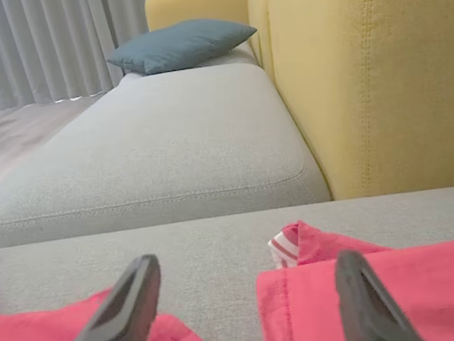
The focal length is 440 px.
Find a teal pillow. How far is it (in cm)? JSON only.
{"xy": [176, 47], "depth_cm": 158.0}
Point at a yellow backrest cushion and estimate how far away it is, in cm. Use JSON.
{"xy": [440, 0], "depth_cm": 44.5}
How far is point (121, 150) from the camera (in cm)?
71.8
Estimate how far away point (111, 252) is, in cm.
39.7
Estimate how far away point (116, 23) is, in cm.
342.5
